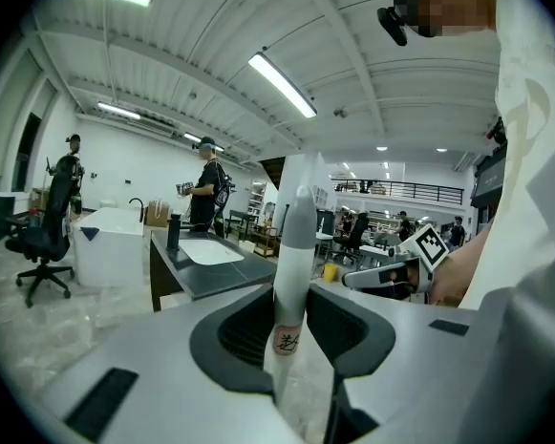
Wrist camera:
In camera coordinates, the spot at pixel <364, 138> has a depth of 2.2 metres.
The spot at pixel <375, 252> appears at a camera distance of 1.8 metres.
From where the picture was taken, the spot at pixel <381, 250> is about 1.9 metres away.
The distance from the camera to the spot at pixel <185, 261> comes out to 0.6 metres.
